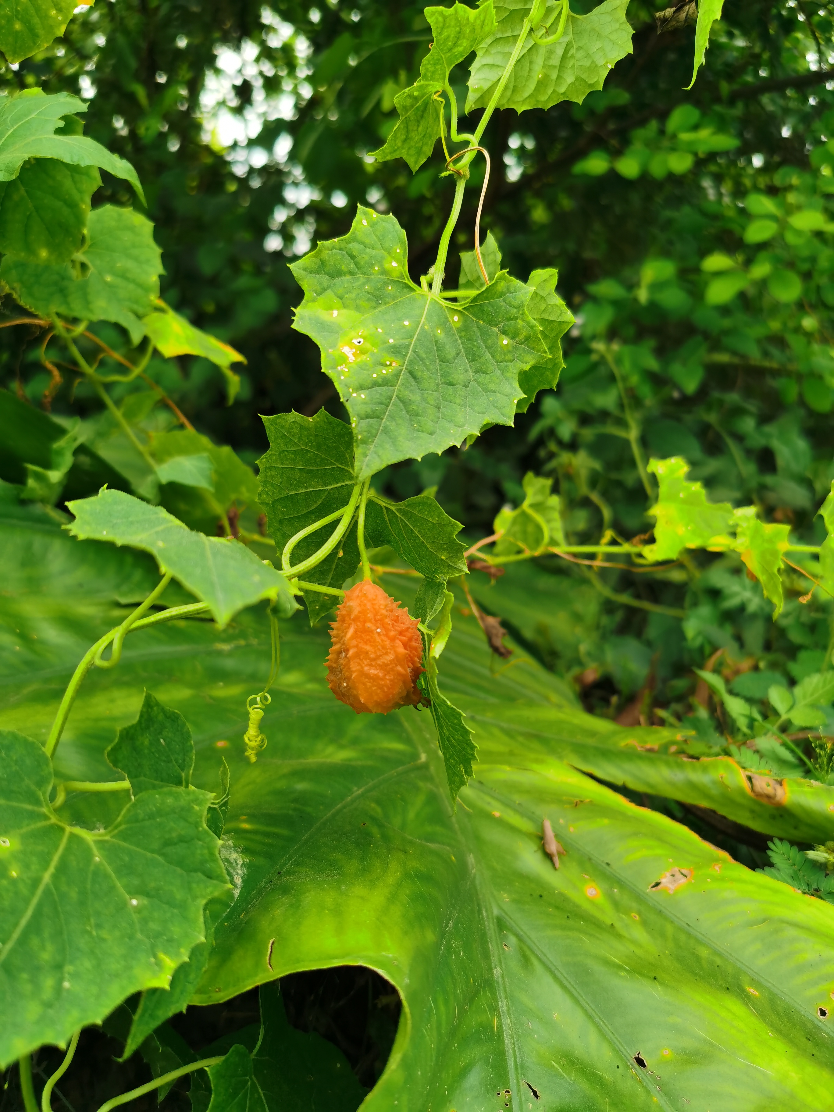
Query: what depth is the large broad leaf at (411, 346) at
Roughly is fine. Don't use digits.
Result: four hundred twenty-seven millimetres
Query: What's the span of the spiny ripe fruit along its longest direction? Roughly is fine. Don't use digits.
Result: forty-nine millimetres
Query: Length of the thin brown tendril at (479, 202)? Roughly is fine. Don't use digits.
Result: fifty-five millimetres
Query: For a 55 millimetres opening, is the large broad leaf at (411, 346) narrow enough?
Result: no
Query: width check, the spiny ripe fruit vs 21 millimetres: is it wider
Result: yes
